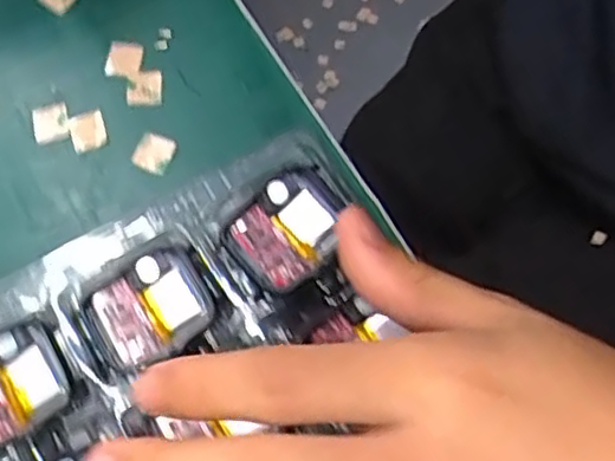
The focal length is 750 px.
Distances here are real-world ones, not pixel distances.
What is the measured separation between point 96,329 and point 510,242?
27.8 centimetres

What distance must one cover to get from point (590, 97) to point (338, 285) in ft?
0.709

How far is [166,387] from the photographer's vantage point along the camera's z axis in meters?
0.202

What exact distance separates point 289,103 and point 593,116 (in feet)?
0.610

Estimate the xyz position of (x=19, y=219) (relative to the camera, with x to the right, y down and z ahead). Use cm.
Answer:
(-12.3, -0.5, 31.9)

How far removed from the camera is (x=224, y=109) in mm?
331

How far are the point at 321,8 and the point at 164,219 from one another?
38.48 inches

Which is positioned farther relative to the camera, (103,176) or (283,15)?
(283,15)

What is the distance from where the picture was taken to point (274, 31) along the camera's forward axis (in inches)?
46.40

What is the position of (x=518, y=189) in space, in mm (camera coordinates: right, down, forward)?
(129, -25, 467)

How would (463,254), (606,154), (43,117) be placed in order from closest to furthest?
(43,117) → (606,154) → (463,254)

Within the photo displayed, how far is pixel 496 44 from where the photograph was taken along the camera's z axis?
487 mm

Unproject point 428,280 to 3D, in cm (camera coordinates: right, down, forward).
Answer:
(3.5, 1.5, 21.8)

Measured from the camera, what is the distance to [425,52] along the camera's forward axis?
20.78 inches

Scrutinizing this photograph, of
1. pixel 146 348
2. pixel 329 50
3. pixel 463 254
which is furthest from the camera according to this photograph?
pixel 329 50

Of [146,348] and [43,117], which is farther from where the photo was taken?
[43,117]

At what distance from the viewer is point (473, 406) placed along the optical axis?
0.185 meters

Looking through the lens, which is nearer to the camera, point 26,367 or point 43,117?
point 26,367

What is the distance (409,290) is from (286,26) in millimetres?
1031

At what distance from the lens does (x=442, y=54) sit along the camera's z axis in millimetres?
517

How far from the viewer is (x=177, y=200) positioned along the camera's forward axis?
0.296 metres

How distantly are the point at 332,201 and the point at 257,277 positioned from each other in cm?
4.0

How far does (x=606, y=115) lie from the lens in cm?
41.4
